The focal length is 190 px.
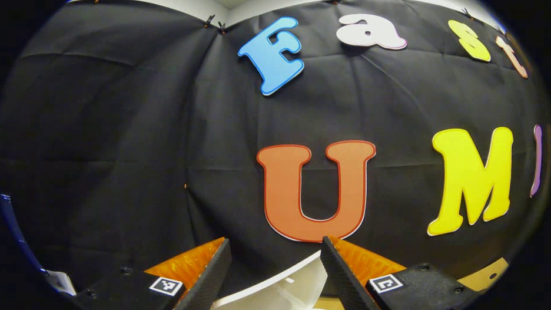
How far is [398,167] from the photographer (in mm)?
358

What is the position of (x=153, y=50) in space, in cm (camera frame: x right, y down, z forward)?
(-42.6, -41.3, 45.5)

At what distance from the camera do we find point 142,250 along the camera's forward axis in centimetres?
36.8

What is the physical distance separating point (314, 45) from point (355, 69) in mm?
171

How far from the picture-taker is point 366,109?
413 millimetres

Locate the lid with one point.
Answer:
(272, 303)

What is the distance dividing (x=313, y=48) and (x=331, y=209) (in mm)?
528

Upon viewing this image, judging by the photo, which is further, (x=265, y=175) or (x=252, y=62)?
(x=252, y=62)

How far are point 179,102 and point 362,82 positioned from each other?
21.92 inches

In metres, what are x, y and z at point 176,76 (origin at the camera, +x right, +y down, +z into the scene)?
(-0.340, -0.305, 0.530)

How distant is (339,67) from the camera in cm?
45.5

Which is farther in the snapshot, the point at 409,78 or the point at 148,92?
the point at 148,92

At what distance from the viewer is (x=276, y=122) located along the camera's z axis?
503mm

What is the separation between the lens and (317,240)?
39.8 centimetres

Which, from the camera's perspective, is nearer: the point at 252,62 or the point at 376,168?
the point at 376,168

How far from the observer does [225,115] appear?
1.765 feet

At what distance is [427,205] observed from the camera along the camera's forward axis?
12.15 inches

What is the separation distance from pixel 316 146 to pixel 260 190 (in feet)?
0.62
